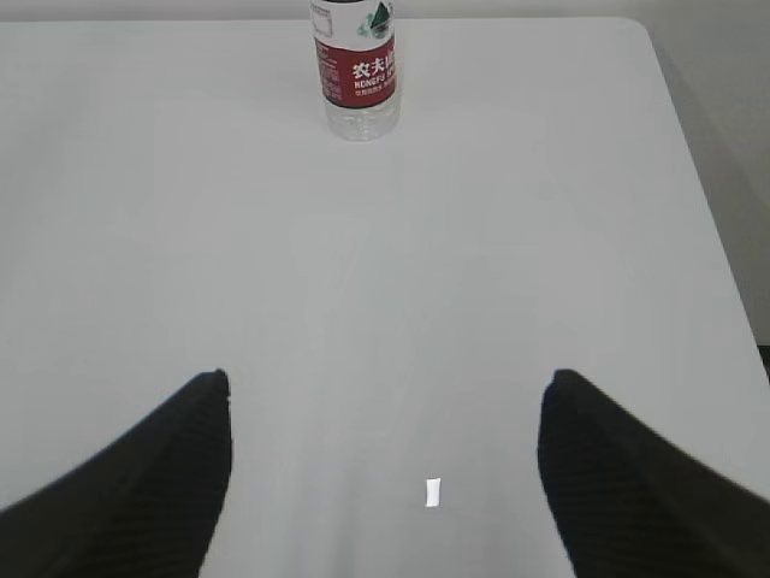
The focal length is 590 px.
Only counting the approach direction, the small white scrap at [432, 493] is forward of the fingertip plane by 138mm.
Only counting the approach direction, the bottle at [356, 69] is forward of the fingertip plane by 371mm.
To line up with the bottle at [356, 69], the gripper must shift left.
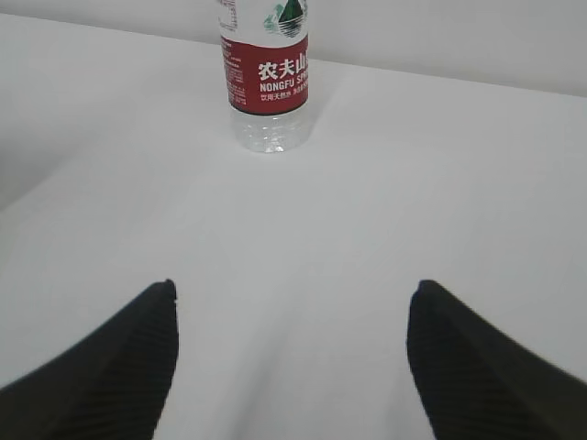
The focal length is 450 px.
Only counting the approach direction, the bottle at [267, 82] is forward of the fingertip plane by 222mm.
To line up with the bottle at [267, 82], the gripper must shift left.
